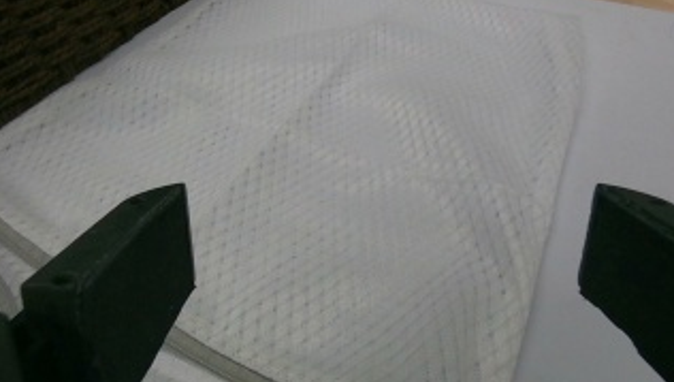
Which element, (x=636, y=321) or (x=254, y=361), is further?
(x=254, y=361)

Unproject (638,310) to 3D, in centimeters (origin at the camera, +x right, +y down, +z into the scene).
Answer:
(5.3, 2.1, 8.1)

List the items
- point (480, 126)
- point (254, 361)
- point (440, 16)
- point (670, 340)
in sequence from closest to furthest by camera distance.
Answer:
point (670, 340), point (254, 361), point (480, 126), point (440, 16)

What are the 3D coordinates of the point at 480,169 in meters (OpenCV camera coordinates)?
(0.073, -0.011, 0.232)

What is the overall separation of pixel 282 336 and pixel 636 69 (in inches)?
10.95

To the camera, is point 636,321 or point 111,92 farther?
point 111,92

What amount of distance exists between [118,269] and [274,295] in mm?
122

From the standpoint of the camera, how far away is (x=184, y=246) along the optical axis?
93mm

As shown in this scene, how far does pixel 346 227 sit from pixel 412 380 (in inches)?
2.86

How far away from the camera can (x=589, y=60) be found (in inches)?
11.77

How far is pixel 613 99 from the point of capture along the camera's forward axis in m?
0.27

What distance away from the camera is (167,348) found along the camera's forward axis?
0.17 m

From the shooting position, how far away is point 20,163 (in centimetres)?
24.0

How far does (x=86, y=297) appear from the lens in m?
0.06

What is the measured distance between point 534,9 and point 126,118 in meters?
0.29

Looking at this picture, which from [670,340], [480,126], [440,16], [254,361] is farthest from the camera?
[440,16]

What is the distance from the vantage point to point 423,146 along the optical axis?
24.5 cm

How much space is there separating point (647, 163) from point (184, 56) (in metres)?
0.28

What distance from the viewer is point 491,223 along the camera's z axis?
0.690ft

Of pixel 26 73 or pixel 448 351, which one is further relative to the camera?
pixel 26 73

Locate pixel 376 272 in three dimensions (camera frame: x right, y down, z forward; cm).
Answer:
(1.7, 3.4, 19.6)

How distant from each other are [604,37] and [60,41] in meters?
0.36

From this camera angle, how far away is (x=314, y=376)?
0.17 metres
